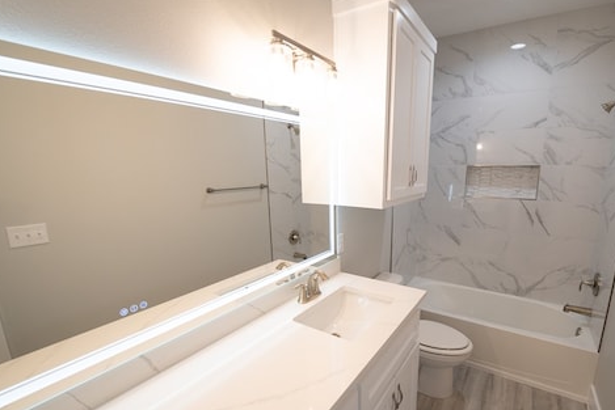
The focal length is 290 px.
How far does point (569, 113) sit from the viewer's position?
1998 millimetres

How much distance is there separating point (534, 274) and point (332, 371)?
2310 millimetres

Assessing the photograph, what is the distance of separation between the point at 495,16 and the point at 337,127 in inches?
65.8

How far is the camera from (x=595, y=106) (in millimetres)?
1904

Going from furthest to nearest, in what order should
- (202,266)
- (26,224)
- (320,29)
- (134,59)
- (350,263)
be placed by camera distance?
(350,263)
(320,29)
(202,266)
(134,59)
(26,224)

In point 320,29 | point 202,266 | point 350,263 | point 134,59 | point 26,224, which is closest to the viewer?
point 26,224

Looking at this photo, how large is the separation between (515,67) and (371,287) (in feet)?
7.03

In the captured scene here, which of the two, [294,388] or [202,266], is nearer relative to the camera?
[294,388]

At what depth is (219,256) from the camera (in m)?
1.11

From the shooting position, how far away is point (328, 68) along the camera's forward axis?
1.48m

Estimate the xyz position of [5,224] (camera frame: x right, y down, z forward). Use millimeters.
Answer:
(-602, 47, 690)

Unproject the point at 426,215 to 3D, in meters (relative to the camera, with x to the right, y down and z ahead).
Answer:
(1.18, 0.11, 2.70)

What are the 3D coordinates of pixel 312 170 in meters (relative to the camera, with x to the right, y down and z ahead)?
(0.04, -0.16, 1.50)

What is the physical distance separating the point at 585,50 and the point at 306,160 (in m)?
2.24

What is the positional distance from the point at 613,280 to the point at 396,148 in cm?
152

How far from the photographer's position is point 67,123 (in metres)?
0.78

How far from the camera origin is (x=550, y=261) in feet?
6.94

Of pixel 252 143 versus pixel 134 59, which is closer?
pixel 134 59

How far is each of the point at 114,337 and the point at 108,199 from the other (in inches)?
14.3

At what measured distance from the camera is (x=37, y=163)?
2.41 feet

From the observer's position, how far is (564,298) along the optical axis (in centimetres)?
207

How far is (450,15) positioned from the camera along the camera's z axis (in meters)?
2.12

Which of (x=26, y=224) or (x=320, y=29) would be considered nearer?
(x=26, y=224)
